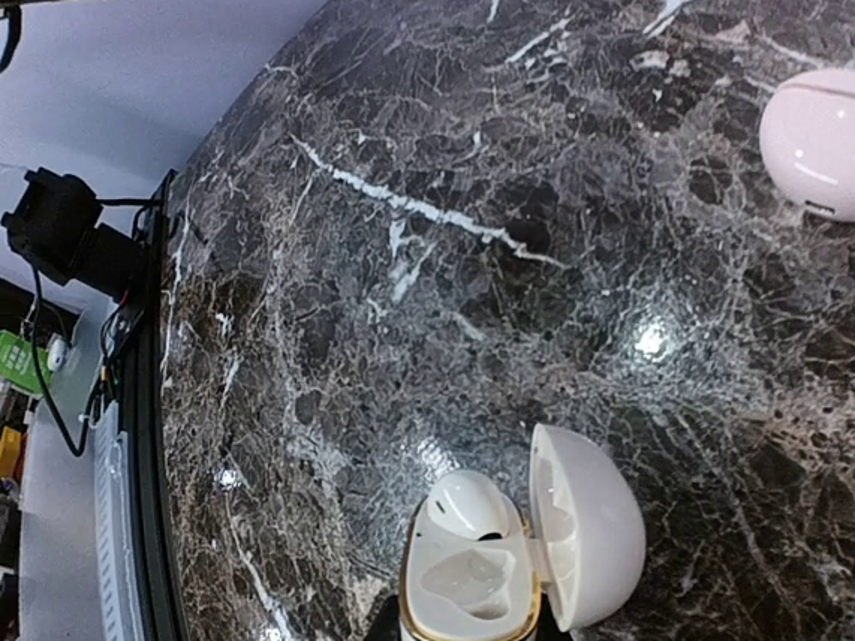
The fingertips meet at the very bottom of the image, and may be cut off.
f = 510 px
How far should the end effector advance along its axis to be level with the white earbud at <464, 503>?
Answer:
10 millimeters
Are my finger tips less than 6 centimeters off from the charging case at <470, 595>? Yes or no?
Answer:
yes
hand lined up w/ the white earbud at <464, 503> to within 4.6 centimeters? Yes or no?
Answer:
yes
